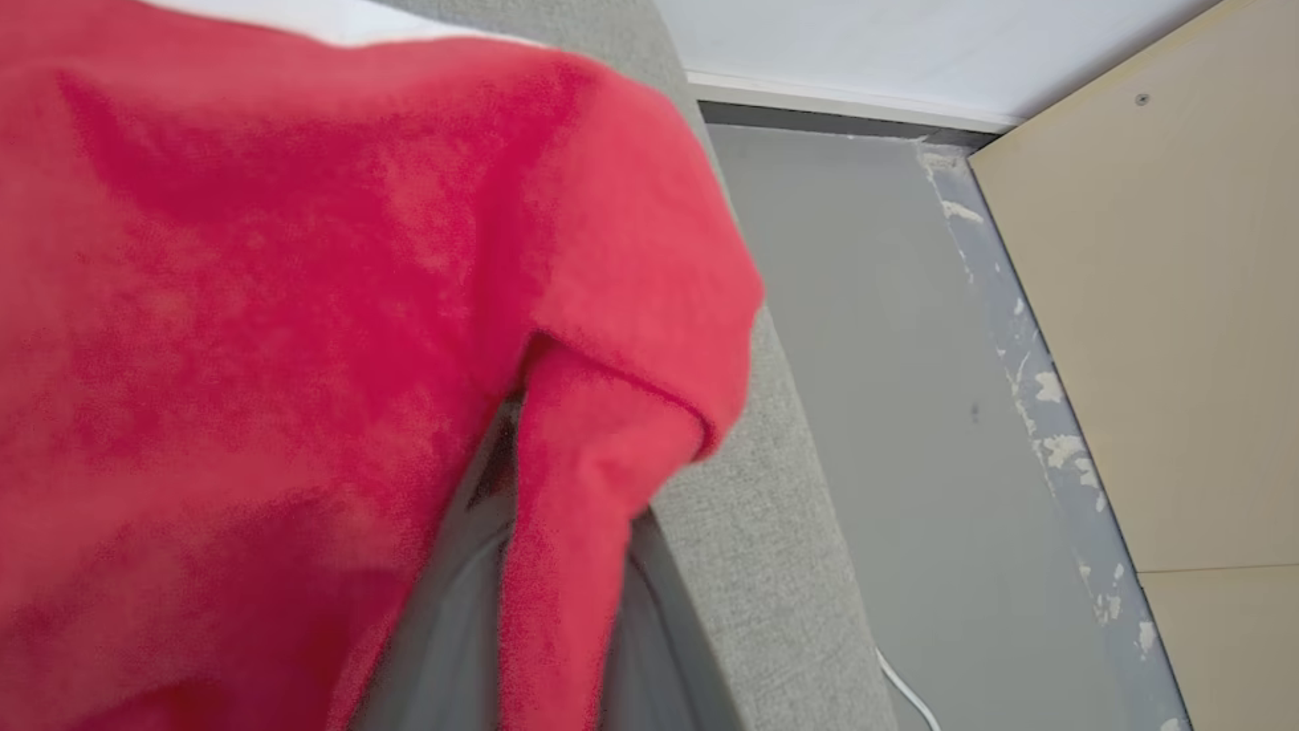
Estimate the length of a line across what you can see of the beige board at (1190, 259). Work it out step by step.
True span: about 63.2 cm
Edges: (1190, 24), (1190, 568)
Span in pixels = 568 - 24 = 544 px
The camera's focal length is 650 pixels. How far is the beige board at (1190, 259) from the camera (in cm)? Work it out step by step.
Distance = focal length * true span / span in pixels = 650 * 63.2 / 544 = 75.5 cm
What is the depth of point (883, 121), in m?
0.849
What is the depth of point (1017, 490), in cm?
74.7
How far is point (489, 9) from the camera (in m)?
0.229
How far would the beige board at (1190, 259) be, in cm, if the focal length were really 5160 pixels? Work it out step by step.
Distance = focal length * true span / span in pixels = 5160 * 63.2 / 544 = 599.5 cm
